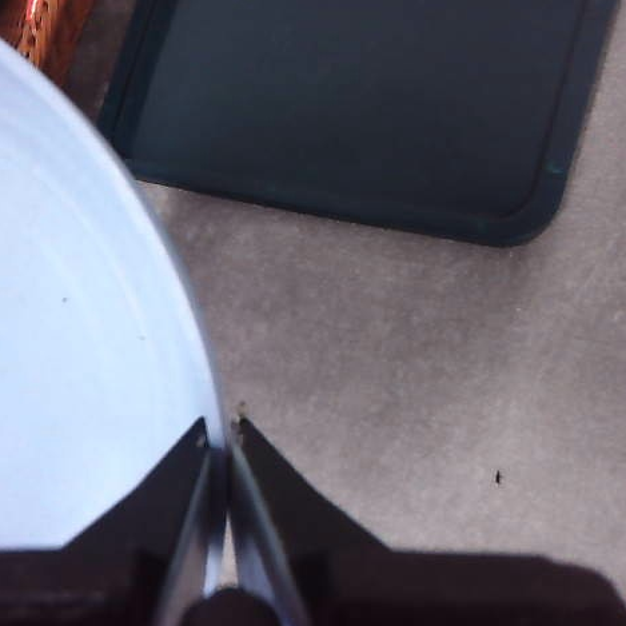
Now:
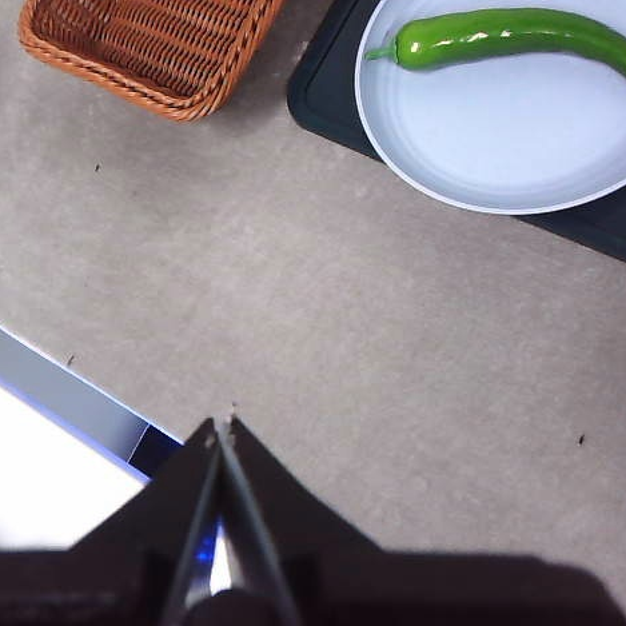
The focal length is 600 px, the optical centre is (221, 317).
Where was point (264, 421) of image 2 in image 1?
hidden
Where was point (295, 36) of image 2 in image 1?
[94, 80]
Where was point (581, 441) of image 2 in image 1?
[498, 479]
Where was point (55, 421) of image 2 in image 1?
out of view
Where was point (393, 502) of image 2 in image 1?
hidden
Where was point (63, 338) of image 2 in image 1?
out of view
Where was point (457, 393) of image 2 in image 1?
[341, 448]
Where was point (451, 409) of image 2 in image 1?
[339, 469]
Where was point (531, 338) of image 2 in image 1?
[410, 362]
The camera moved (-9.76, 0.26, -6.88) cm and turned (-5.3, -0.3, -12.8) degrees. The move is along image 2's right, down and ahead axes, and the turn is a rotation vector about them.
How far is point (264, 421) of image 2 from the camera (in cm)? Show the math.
In image 1: hidden, so can't triangulate
Depth: about 41.1 cm
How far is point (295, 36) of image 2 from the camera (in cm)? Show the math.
In image 1: (94, 80)
Lens distortion: small
Without the rotation = (94, 80) rotated by (5.3, 0.3, 12.8) degrees = (156, -9)
Shift in x = 156 - 295 = -139 px
Pixels from centre = 156 - 221 = -65 px
Depth = (focal length * move right - pixels from centre * move ahead) / shift = (600 * (-9.76) - (-65) * (-6.88)) / (-139) = (-5856 - 447.2) / (-139) = -6303.2 / (-139) = 45.3 cm
